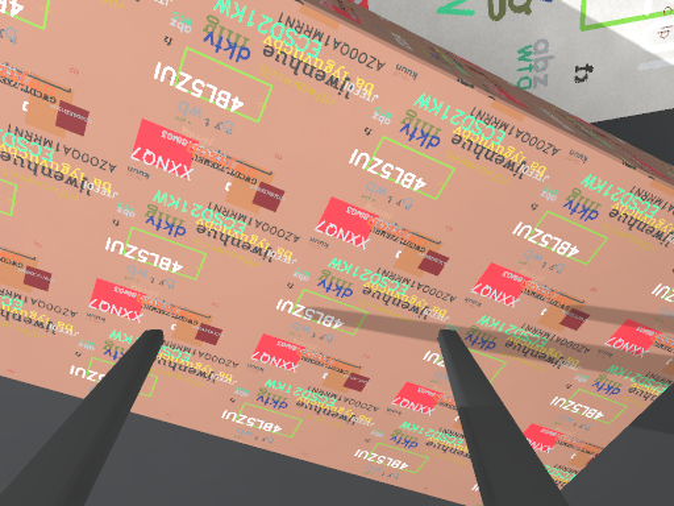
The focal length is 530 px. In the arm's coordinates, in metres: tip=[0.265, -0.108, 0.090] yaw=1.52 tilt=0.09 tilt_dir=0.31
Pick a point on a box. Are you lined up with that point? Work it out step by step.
Box: at (321, 235)
Where the gripper would land: (303, 285)
Error right in the picture ~ 0.005 m
Error up in the picture ~ 0.016 m
Picture right, in the arm's axes = (cos(yaw), sin(yaw)) = (cos(1.52), sin(1.52)) = (0.051, 0.999)
Picture up, in the arm's axes = (-sin(yaw), cos(yaw)) = (-0.999, 0.051)
Move = error right * picture right + error up * picture up = 0.005 * (0.051, 0.999) + 0.016 * (-0.999, 0.051) = (-0.016, 0.006) m
Target = tip + move = (0.265, -0.108) + (-0.016, 0.006) = (0.249, -0.102) m
Distance to move = sqrt((-0.016)**2 + 0.006**2) = 0.017 m
Lined up (within 0.02 m)? 0.017 < 0.02, so yes
